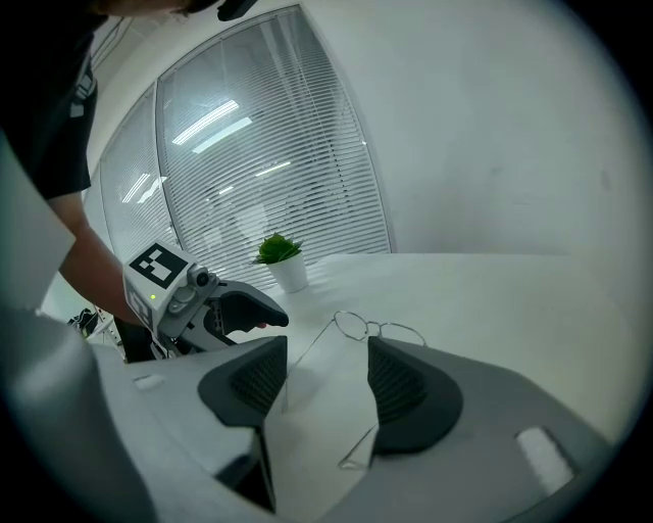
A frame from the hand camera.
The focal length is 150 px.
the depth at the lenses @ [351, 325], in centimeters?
24.4 centimeters

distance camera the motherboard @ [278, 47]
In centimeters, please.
Not in this picture

